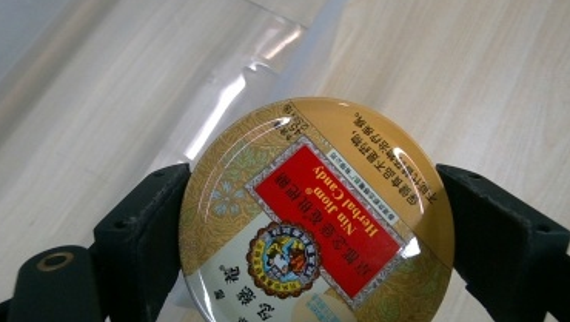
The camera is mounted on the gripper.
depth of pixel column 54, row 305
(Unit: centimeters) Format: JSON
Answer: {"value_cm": 5.1}
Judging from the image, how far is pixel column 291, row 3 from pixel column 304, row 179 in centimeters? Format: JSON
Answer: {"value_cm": 22.0}
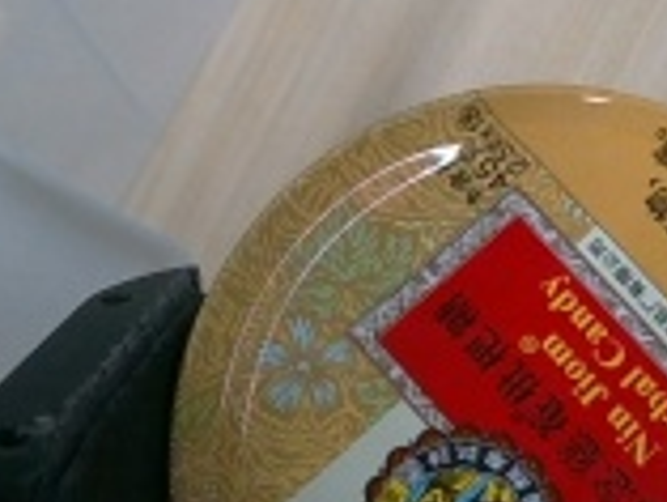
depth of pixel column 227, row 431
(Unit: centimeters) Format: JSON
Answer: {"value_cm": 8.2}
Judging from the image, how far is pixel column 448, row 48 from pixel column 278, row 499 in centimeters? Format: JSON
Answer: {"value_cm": 13.8}
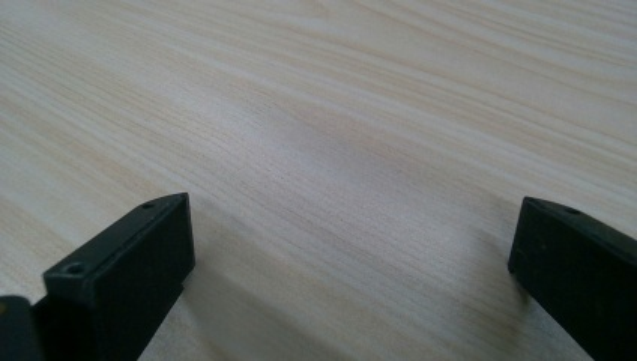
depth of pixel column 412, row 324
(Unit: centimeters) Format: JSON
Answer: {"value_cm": 11.8}
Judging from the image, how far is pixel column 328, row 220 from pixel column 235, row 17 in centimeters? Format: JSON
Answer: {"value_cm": 13.2}
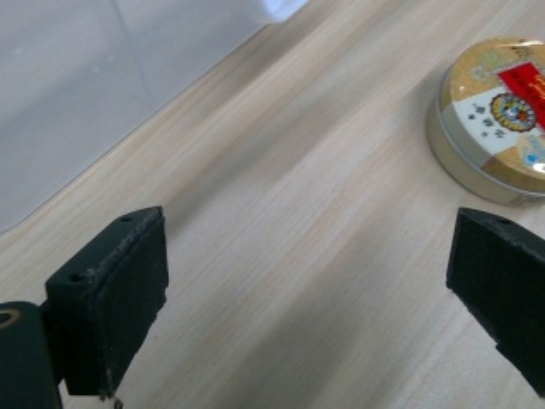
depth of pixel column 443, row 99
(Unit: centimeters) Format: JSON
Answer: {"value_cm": 14.6}
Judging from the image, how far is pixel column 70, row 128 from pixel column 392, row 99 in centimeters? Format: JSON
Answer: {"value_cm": 14.2}
